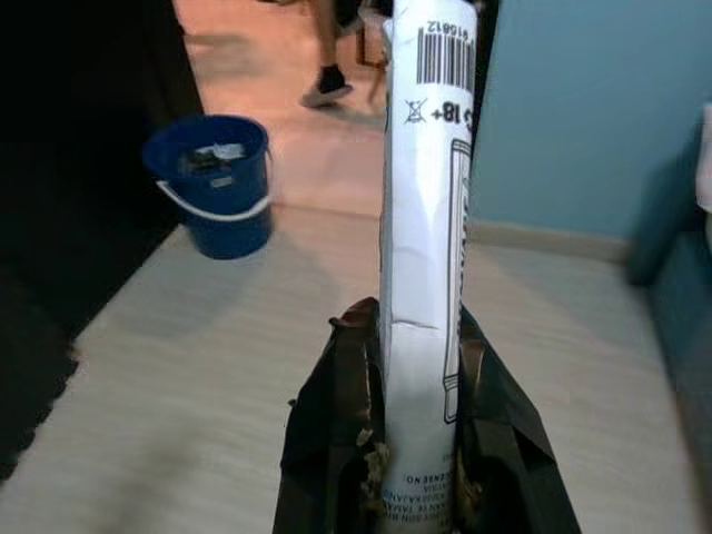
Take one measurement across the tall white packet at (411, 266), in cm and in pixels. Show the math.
True span ≈ 1.2 cm
Edge pixels: (382, 266), (462, 267)
Apparent span = √((462 − 382)² + (267 − 266)²) = 80 px
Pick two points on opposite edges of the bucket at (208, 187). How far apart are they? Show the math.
True span ≈ 23.8 cm
Edge pixels: (163, 190), (267, 185)
Apparent span = √((267 − 163)² + (190 − 185)²) = 104 px
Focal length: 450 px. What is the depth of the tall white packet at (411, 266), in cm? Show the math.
Distance = focal length × true span / apparent span = 450 × 1.2 / 80 = 6.8 cm
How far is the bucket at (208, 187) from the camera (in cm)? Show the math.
Distance = focal length × true span / apparent span = 450 × 23.8 / 104 = 103.0 cm
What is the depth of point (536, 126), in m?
0.952
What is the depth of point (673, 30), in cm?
79.9
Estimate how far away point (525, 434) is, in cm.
6.3
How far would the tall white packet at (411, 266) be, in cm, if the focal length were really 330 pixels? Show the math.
Distance = focal length × true span / apparent span = 330 × 1.2 / 80 = 5.0 cm
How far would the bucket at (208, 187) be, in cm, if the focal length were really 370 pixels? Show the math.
Distance = focal length × true span / apparent span = 370 × 23.8 / 104 = 84.7 cm
